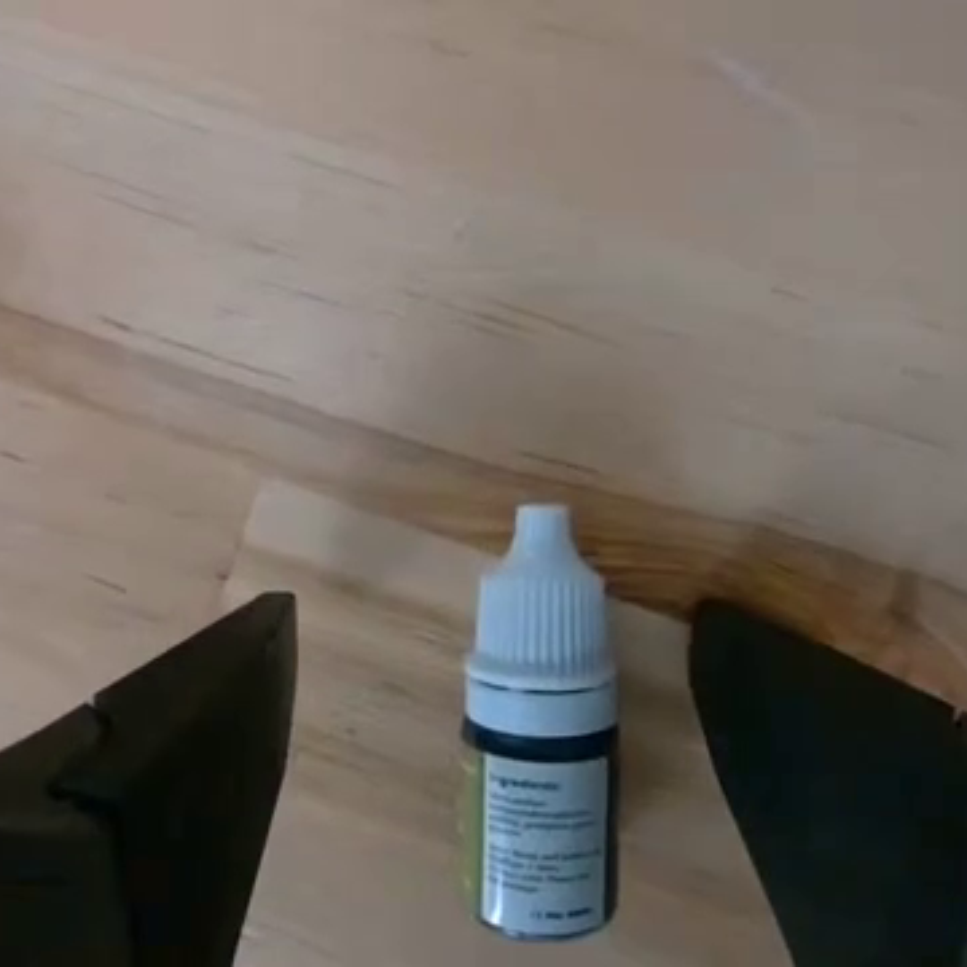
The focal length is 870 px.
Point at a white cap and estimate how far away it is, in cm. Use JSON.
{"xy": [543, 654], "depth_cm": 10.0}
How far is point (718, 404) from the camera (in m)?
0.114
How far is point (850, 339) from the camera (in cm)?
11.1
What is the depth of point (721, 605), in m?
0.102
